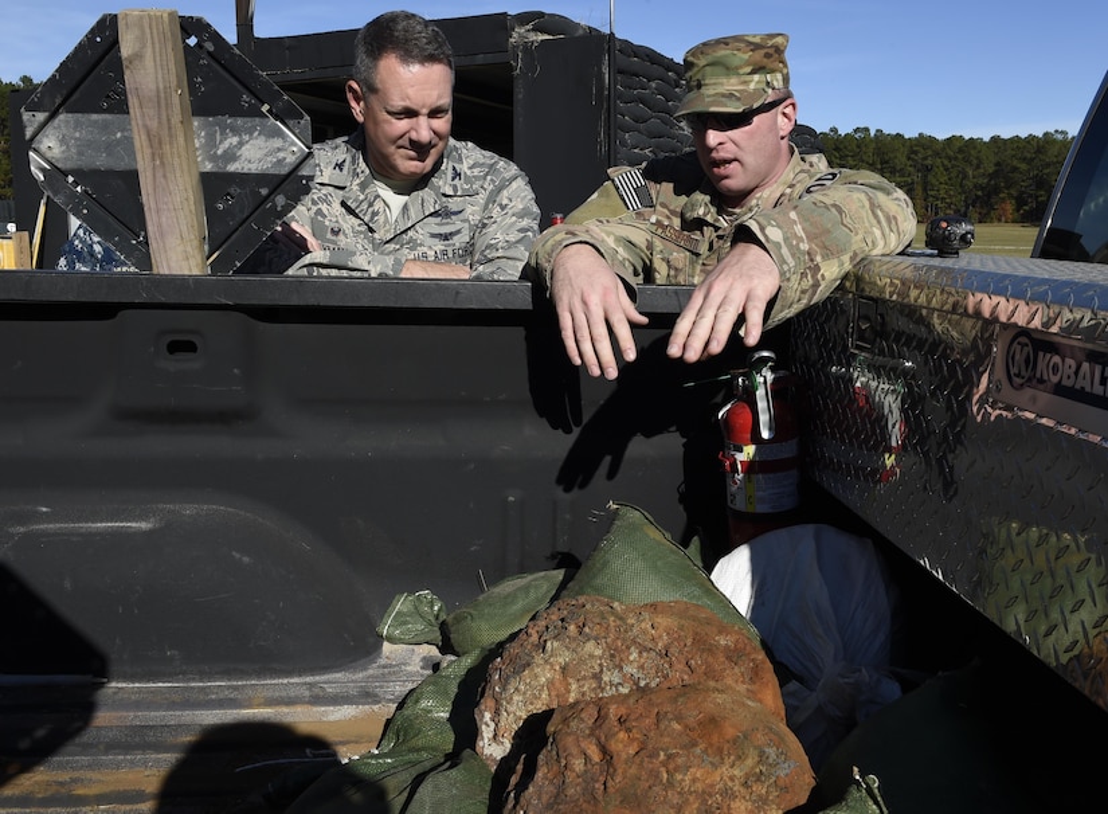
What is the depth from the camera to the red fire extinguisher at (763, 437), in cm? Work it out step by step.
Edge pixels: (753, 352), (768, 520)
Real size across the line of sight ≈ 37.0 cm
Size in pixels = sqrt((768 - 753)^2 + (520 - 352)^2) = 169 px
Focal length ≈ 1120 px
Distance from the camera = focal length * real size / size in pixels = 1120 * 37.0 / 169 = 245.2 cm
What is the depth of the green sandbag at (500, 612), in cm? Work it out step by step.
Edge pixels: (446, 649), (575, 570)
Real size across the line of sight ≈ 32.1 cm
Size in pixels = sqrt((575 - 446)^2 + (649 - 570)^2) = 151 px
Distance from the camera = focal length * real size / size in pixels = 1120 * 32.1 / 151 = 238.1 cm
